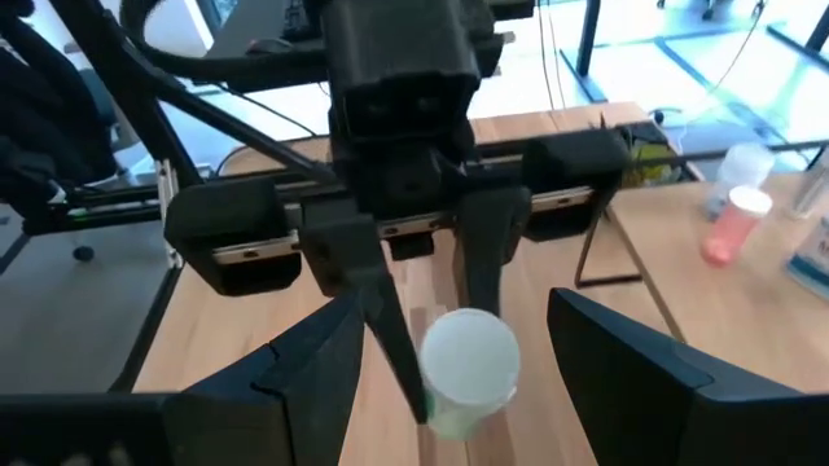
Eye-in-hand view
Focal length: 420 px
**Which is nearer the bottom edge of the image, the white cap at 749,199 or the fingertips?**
The fingertips are nearer the bottom of the image than the white cap at 749,199.

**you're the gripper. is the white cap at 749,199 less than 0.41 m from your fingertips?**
yes

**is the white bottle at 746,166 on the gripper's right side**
yes

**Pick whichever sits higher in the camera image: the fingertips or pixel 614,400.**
The fingertips are higher in the camera image.

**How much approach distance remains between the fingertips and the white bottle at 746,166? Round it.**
0.23 m along the approach axis.

